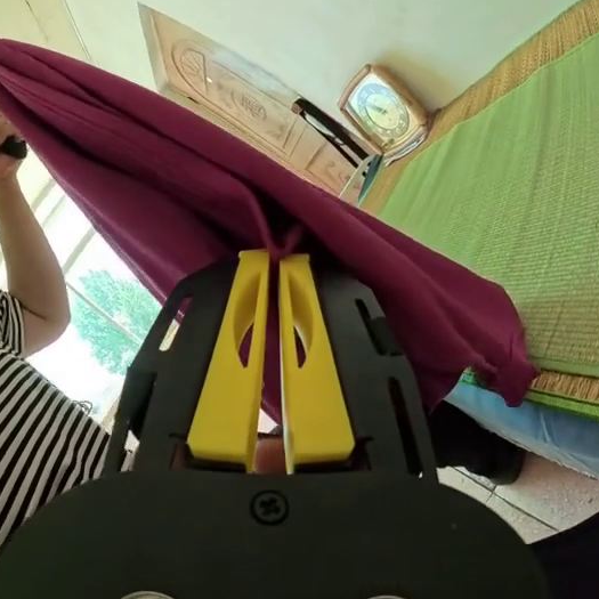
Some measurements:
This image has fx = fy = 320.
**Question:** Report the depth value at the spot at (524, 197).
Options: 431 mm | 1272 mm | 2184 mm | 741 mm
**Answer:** 431 mm

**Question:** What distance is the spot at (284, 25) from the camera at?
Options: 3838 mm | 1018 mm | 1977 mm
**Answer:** 1018 mm

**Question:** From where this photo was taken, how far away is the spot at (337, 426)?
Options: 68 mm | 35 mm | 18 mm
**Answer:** 68 mm

